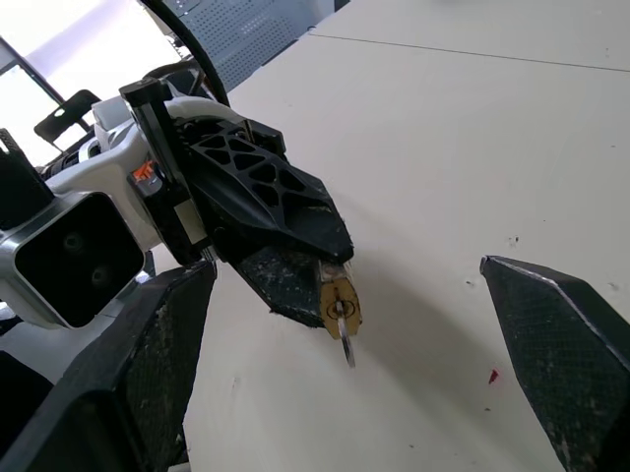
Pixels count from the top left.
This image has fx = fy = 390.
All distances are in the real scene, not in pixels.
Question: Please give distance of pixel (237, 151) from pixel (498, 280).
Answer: around 8.9 centimetres

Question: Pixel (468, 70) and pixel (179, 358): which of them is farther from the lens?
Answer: pixel (468, 70)

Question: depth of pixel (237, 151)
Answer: around 13.1 centimetres

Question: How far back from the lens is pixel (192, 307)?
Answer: around 8.6 centimetres

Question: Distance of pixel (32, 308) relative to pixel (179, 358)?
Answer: around 8.8 centimetres

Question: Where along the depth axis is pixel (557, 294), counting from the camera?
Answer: around 7.1 centimetres

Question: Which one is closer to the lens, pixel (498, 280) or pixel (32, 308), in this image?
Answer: pixel (498, 280)

